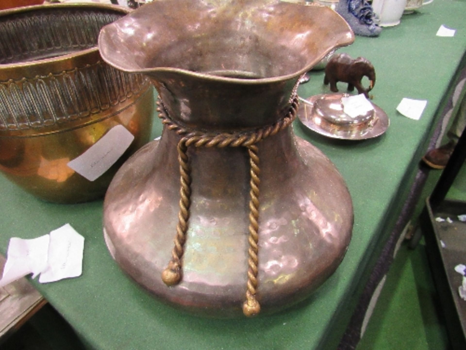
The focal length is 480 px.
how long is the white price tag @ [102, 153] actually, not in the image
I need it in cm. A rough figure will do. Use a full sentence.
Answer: The estimated length of the white price tag @ [102, 153] is 9 centimetres.
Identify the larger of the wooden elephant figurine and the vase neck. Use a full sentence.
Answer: When the wooden elephant figurine is compared to the vase neck, the one with the greater longest dimension is the vase neck.
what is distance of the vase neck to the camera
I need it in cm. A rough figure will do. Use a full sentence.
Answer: The vase neck lies at roughly 45 centimetres from the camera.
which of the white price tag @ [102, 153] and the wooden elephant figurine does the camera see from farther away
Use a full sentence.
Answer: Given the white price tag @ [102, 153] and the wooden elephant figurine, the farther one from the lens is the wooden elephant figurine.
